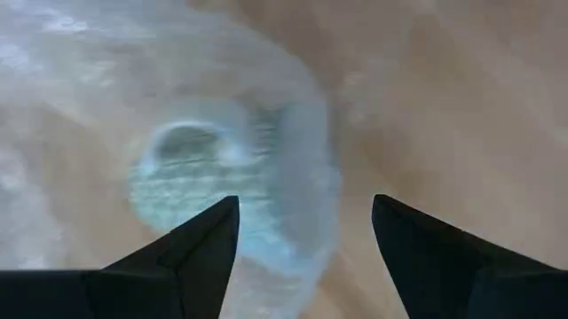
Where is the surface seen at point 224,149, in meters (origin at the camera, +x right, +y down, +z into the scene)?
(-0.045, -0.009, 0.221)

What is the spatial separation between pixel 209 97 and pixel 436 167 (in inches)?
6.57

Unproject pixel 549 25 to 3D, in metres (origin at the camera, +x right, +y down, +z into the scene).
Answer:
(0.140, -0.071, 0.151)

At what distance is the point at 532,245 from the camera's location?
15.8cm

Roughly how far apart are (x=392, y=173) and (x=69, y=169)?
0.298 metres

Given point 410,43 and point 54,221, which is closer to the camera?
point 410,43

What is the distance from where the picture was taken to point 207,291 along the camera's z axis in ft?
0.233

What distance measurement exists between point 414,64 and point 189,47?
16.6 centimetres

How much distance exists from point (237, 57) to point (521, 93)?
7.03 inches

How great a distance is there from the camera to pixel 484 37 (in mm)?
161

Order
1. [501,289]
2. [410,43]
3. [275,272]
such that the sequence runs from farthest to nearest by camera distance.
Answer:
[275,272]
[410,43]
[501,289]

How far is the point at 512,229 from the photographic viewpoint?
0.529 feet

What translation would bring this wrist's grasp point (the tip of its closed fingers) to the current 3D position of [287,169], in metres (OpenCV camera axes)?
(-0.008, -0.012, 0.095)

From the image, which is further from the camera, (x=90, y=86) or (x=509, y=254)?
(x=90, y=86)

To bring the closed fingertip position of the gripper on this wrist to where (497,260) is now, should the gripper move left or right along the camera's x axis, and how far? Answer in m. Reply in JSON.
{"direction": "right", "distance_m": 0.036}

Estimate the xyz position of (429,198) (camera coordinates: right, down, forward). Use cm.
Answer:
(8.8, 2.3, 17.5)

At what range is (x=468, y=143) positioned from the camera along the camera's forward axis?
0.545ft

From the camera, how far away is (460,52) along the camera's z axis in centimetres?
16.5

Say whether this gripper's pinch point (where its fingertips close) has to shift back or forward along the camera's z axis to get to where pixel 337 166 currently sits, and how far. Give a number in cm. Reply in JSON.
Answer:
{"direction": "forward", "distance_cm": 8.3}

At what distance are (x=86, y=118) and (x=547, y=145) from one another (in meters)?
0.350

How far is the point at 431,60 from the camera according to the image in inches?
6.69

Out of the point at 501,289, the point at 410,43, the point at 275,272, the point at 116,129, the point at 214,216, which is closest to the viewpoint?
the point at 501,289

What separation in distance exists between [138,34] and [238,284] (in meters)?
0.224

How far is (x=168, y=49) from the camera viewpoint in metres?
0.234

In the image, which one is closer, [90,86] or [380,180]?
[380,180]

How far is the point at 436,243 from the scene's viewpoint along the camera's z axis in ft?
0.230

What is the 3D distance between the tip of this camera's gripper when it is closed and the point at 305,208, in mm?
94
